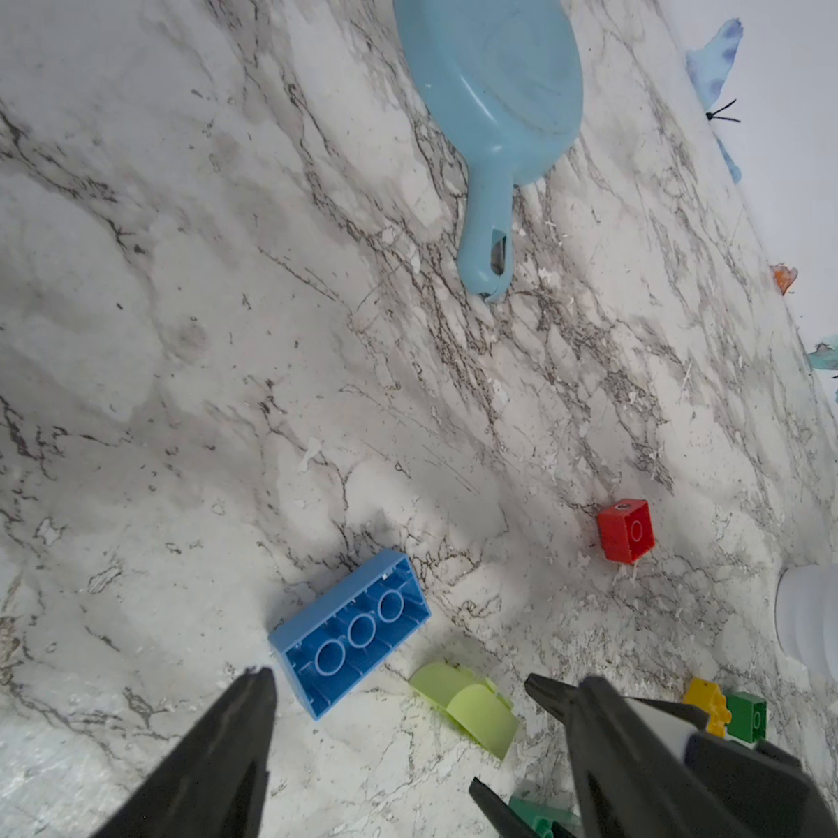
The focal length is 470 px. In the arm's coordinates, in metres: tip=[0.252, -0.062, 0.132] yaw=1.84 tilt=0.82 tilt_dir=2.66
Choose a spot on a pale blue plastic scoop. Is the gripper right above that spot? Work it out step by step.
Pale blue plastic scoop: pixel (491, 88)
Where the gripper would land: (241, 585)
Error right in the image: about 0.111 m
Error up in the image: about 0.234 m
Image right, in the arm's axes = (cos(yaw), sin(yaw)) = (cos(1.84), sin(1.84)) = (-0.266, 0.964)
Image up, in the arm's axes = (-sin(yaw), cos(yaw)) = (-0.964, -0.266)
Move = error right * image right + error up * image up = 0.111 * (-0.266, 0.964) + 0.234 * (-0.964, -0.266) = (-0.255, 0.045) m
Goal = tip + move = (0.252, -0.062) + (-0.255, 0.045) = (-0.003, -0.017) m
Distance to move = sqrt((-0.255)^2 + 0.045^2) = 0.259 m
Lined up (within 0.02 m)? 0.259 >= 0.02, so no
